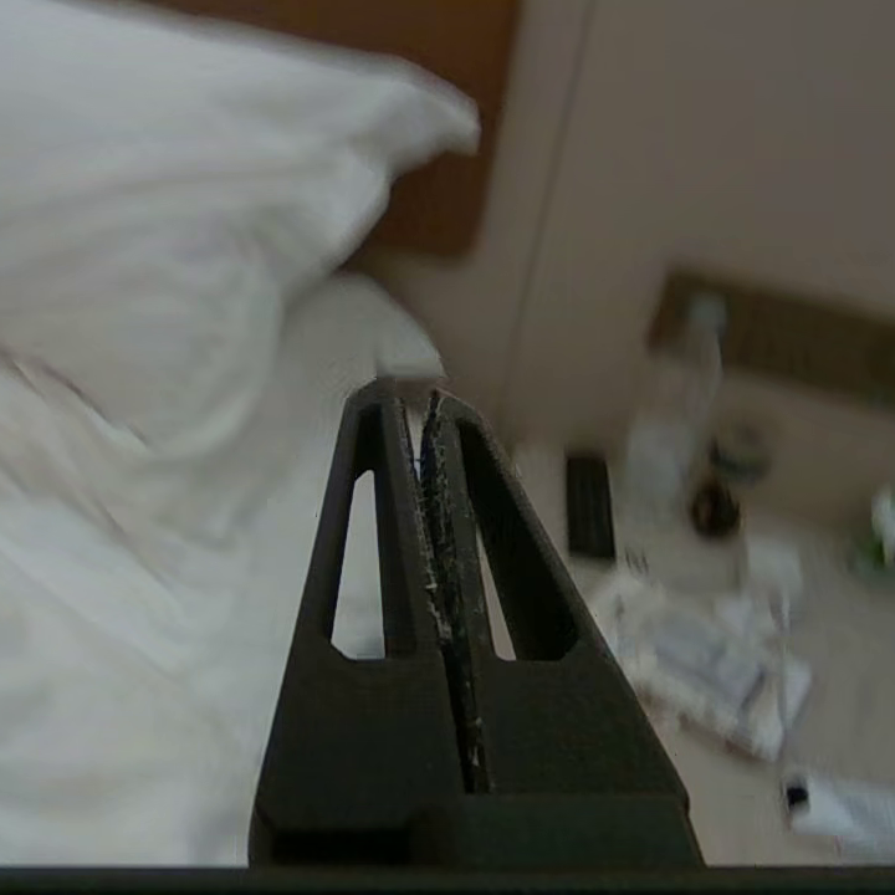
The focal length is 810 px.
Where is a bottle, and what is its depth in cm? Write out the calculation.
Location: (669, 426)
Edge pixels: (640, 514), (714, 293)
Size in pixels = √((714 − 640)² + (514 − 293)²) = 233 px
Physical size ≈ 22.4 cm
Distance = focal length × physical size / size in pixels = 810 × 22.4 / 233 = 77.9 cm
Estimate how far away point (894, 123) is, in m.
0.607
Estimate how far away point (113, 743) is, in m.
0.442
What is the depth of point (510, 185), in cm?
74.3
